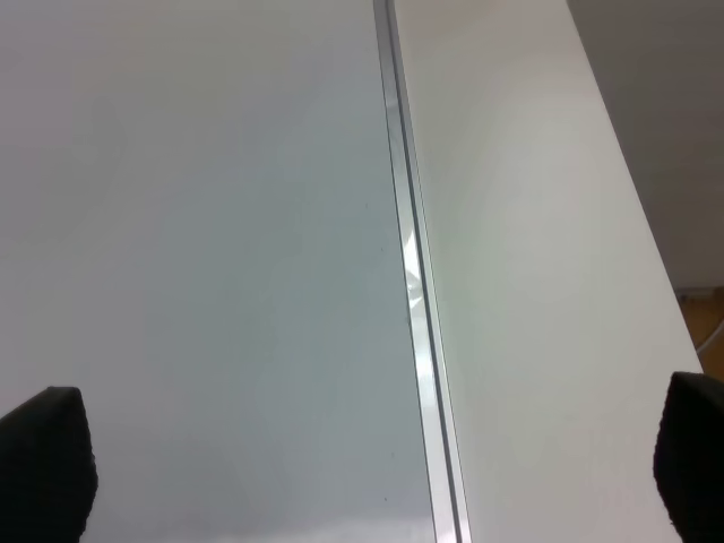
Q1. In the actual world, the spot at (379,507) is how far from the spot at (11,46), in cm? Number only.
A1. 45.8

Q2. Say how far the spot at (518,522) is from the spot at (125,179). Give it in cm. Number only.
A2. 33.1

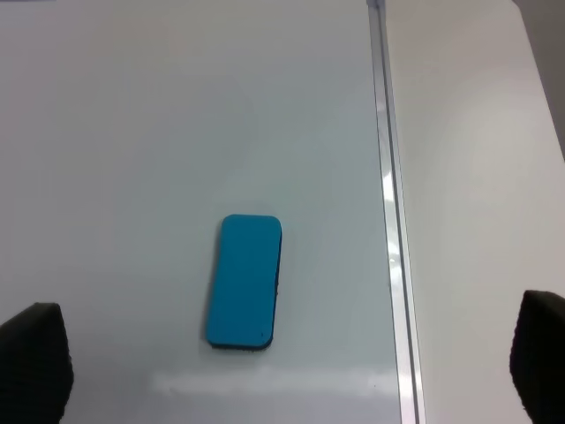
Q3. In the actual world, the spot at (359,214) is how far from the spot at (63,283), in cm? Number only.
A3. 25.6

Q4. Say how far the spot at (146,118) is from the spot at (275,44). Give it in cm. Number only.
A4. 16.6

